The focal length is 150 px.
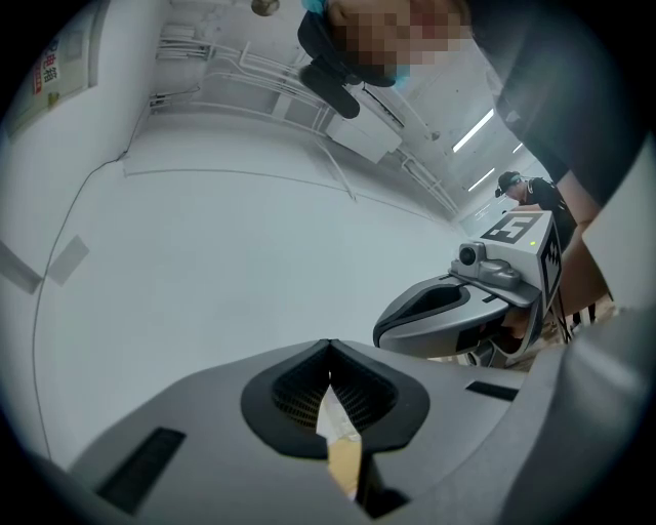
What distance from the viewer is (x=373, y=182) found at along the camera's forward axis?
1.94 m

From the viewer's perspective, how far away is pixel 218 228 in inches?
23.16

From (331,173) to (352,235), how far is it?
79.3 centimetres

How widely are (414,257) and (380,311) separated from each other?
0.85 metres

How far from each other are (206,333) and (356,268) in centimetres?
76.4

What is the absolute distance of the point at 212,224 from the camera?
58.1 cm

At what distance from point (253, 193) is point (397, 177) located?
320.8 centimetres

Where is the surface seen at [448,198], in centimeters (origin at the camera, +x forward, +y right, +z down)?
(341.4, 327.9, -177.6)

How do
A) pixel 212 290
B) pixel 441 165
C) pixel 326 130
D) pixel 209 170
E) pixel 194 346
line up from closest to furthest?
pixel 194 346 < pixel 212 290 < pixel 209 170 < pixel 326 130 < pixel 441 165

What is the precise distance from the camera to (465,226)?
470.0 cm

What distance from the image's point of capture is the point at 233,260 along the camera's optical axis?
55.8 centimetres

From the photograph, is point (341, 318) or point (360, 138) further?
point (360, 138)

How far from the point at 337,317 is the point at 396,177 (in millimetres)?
3352

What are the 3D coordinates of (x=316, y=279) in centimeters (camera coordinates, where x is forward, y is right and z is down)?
(71.1, -5.6, 7.5)

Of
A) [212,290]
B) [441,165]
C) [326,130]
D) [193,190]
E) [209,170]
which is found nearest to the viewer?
[212,290]

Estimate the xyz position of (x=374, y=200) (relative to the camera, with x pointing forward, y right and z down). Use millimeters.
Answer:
(1596, 511, -694)

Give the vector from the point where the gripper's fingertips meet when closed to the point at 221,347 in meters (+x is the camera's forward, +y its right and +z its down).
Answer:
(0.290, -0.347, 0.214)

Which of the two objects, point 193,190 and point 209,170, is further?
point 209,170

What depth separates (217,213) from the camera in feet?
2.02

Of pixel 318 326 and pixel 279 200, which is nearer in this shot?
pixel 318 326

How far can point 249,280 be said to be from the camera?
0.56m

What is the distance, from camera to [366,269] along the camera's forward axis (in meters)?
0.93

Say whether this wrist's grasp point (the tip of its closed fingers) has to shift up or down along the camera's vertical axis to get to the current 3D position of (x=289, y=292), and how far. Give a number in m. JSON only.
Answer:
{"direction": "down", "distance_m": 0.067}

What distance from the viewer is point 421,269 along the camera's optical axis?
4.442 feet

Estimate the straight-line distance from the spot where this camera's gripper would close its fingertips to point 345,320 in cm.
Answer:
60.6

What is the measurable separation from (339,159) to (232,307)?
205.2 centimetres

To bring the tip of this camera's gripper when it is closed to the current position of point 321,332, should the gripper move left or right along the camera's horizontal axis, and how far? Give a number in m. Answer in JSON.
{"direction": "left", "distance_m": 0.036}
